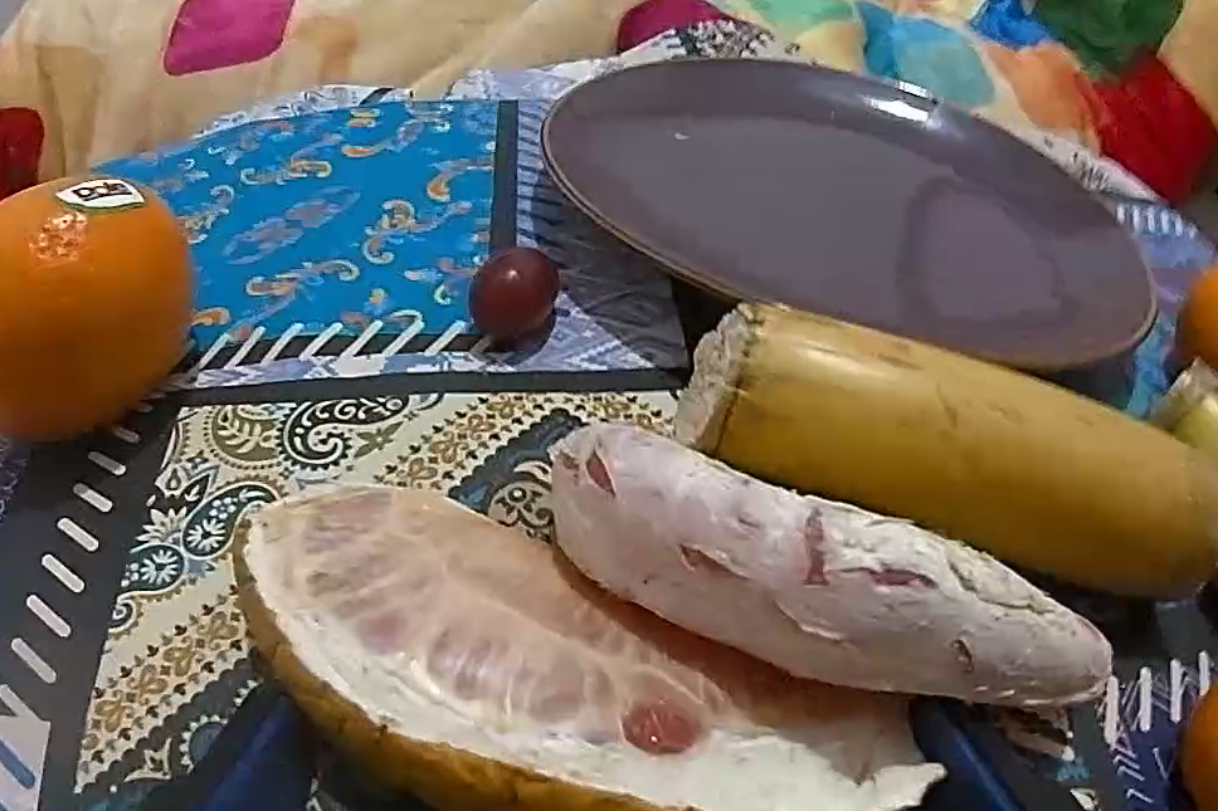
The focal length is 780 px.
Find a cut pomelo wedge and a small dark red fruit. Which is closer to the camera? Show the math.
Cut pomelo wedge: pixel (439, 641), depth ≈ 10.1 cm
Small dark red fruit: pixel (517, 284), depth ≈ 16.9 cm
Depths: 10.1 < 16.9
Answer: cut pomelo wedge
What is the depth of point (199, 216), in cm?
20.7
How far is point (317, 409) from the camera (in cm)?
15.8
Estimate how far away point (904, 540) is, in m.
0.098
